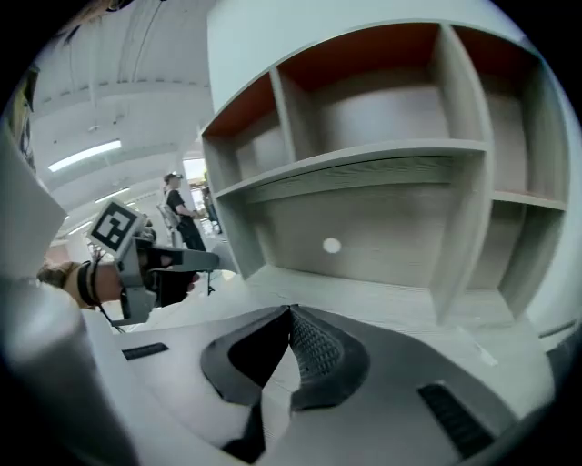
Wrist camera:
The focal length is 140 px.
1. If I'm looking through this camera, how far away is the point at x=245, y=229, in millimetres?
505
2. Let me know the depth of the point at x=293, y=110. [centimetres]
21
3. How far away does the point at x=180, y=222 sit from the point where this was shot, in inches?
62
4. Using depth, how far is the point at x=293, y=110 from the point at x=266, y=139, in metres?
0.19
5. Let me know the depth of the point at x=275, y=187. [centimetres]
41
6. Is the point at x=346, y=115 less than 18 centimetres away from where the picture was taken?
No
